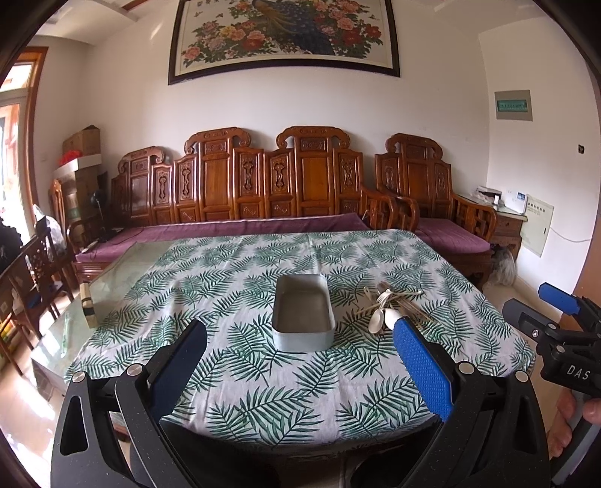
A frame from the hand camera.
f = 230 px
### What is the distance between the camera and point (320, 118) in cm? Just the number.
145.0

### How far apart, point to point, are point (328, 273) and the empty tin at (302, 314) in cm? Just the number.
20.0

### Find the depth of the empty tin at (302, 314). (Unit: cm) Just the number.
52.7

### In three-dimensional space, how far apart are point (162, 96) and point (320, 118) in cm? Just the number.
129.0

